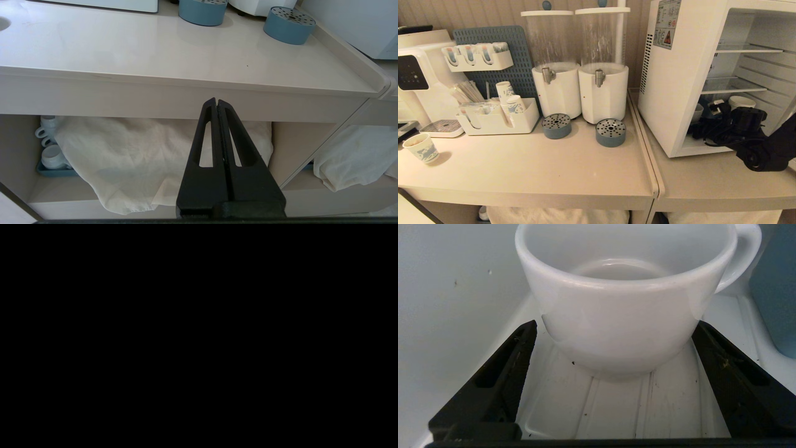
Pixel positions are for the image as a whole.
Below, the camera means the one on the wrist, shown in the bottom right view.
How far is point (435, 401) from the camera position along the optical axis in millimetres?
145

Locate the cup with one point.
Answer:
(620, 314)
